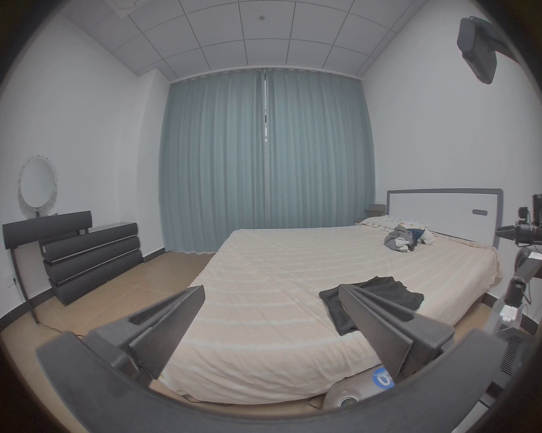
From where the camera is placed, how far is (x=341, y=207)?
2001 millimetres

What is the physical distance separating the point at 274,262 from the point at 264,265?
68mm

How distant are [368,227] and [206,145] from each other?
92.55 inches

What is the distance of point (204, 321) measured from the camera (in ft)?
1.077

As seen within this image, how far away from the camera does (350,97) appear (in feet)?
5.844

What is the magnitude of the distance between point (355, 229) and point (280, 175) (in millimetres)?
1155

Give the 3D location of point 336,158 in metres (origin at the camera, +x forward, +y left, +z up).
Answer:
(1.905, -0.946, 0.842)

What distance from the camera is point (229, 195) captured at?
75.85 inches

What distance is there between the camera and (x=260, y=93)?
176.0 centimetres

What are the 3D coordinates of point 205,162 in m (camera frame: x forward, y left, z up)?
(1.863, 0.905, 0.749)

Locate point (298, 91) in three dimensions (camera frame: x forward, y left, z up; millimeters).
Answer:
(1777, -430, 1906)

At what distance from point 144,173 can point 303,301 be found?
7.469 ft

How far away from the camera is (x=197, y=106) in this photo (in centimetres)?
176.1

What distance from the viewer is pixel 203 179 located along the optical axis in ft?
6.185

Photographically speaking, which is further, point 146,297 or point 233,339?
point 146,297

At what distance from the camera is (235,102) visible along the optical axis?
5.819 ft

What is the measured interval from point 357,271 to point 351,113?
239.8 centimetres

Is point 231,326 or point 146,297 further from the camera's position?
point 146,297

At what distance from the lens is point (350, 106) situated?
5.915 ft

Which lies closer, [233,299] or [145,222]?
[233,299]

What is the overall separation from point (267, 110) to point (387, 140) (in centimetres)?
175.5

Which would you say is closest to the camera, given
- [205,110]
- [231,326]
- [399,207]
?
[231,326]

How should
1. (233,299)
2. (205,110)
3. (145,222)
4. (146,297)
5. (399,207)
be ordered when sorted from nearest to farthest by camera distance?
(233,299) < (146,297) < (399,207) < (145,222) < (205,110)
